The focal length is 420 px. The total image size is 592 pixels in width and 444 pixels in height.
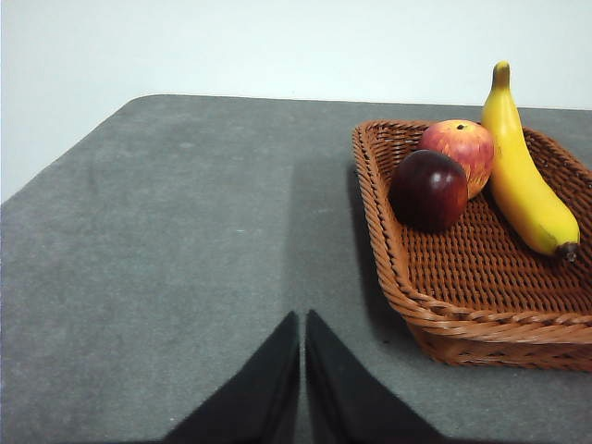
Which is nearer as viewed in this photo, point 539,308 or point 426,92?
point 539,308

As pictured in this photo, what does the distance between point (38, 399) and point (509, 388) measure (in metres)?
0.26

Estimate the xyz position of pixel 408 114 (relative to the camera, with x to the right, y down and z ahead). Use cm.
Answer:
(16.3, -16.8, 65.3)

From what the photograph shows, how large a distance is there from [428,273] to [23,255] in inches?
12.13

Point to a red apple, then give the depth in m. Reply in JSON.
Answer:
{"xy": [460, 150], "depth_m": 0.363}

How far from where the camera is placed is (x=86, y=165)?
1.504ft

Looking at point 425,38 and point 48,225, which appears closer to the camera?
point 48,225

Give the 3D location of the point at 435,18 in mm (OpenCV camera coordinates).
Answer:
(196, -304, 626)

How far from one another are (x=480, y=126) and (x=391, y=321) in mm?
231

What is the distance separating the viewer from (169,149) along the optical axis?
1.647ft

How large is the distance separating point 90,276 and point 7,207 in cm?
14.3

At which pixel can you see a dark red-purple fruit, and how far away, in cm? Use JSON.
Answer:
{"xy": [430, 189], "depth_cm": 32.7}

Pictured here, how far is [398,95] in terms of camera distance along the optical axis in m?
0.69

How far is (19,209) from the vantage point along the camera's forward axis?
0.38 m

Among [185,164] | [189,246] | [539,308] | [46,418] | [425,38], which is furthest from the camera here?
[425,38]

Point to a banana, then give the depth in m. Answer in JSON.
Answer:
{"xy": [524, 176], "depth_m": 0.361}

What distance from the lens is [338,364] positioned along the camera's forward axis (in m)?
0.09

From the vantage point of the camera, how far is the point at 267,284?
1.010ft

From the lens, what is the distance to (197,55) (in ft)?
2.14

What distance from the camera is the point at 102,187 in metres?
0.42
